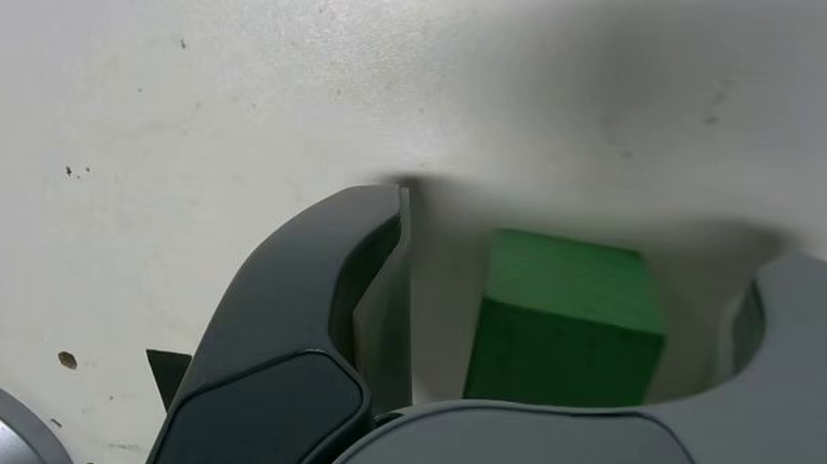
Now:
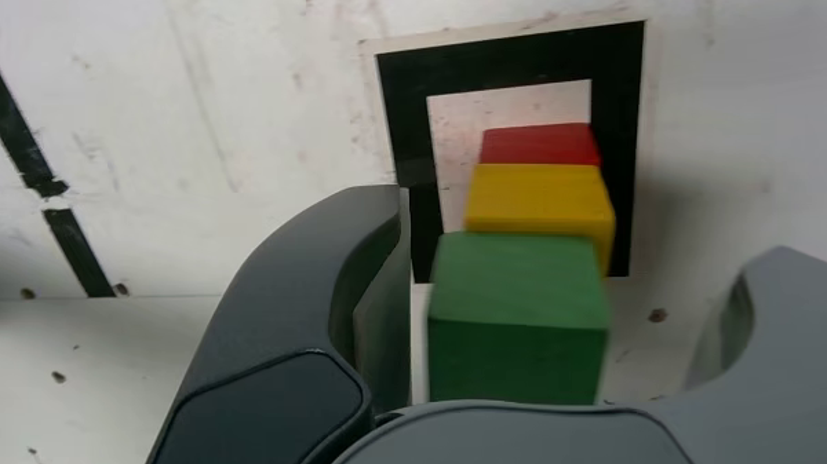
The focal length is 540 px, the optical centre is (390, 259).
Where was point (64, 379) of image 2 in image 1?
out of view
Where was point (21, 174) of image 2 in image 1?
out of view
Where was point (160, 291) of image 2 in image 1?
out of view
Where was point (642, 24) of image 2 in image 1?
out of view
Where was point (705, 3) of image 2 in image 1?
out of view
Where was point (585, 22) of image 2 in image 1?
out of view
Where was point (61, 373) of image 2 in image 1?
out of view
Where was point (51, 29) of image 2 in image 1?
hidden
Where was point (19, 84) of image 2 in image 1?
hidden
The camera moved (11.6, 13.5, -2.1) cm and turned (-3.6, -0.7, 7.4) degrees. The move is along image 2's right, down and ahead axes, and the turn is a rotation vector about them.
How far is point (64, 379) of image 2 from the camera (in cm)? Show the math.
In image 1: out of view, so can't triangulate
Estimated depth: about 34.5 cm
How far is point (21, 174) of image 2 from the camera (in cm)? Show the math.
In image 1: out of view, so can't triangulate
Estimated depth: about 26.3 cm
